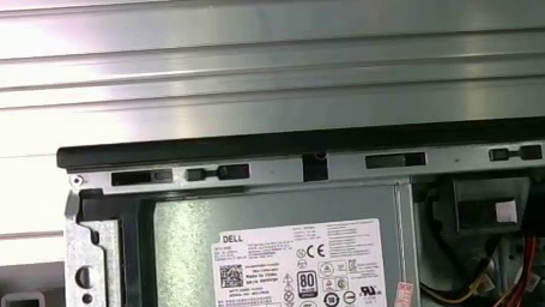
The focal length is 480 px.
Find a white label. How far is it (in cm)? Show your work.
Pixel: (310, 270)
Edges: (213, 280), (382, 264)
Apparent size = sqrt((382 - 213)**2 + (280 - 264)**2) = 170 px
Physical size ~ 7.7 cm
Depth = focal length * physical size / apparent size = 480 * 7.7 / 170 = 21.7 cm
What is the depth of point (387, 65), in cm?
38.5
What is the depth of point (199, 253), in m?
0.215
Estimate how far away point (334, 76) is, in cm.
38.3
